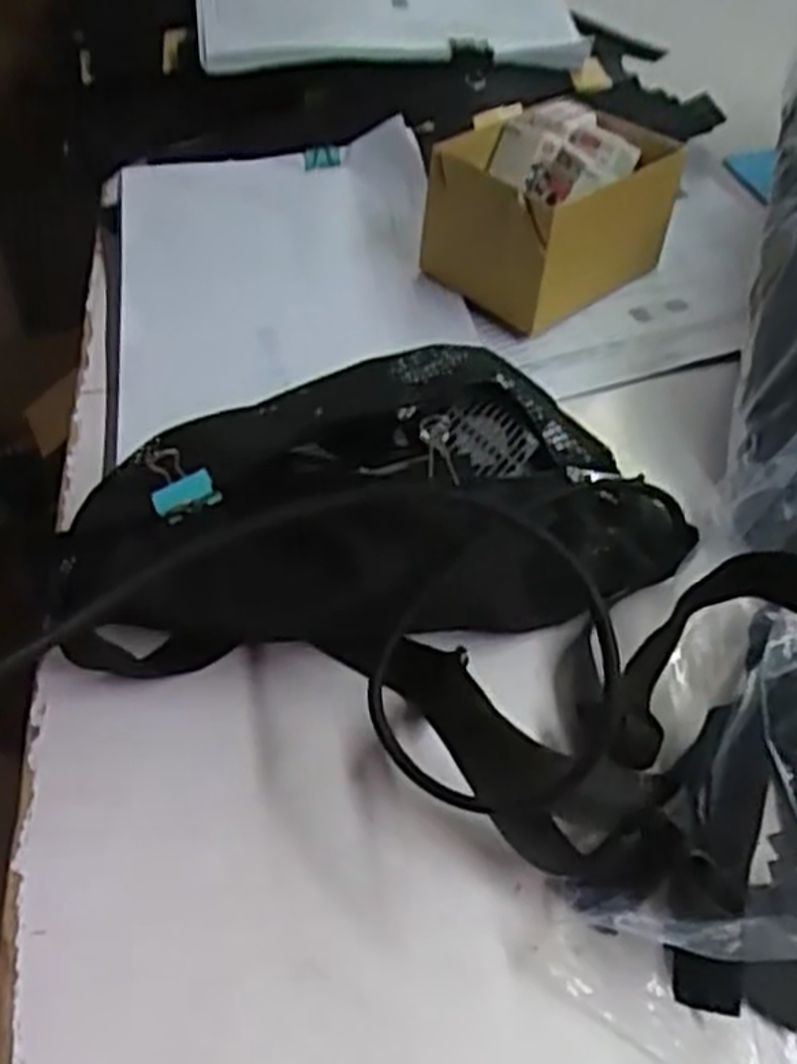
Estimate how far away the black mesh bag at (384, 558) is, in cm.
46.7
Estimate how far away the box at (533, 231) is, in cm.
64.8
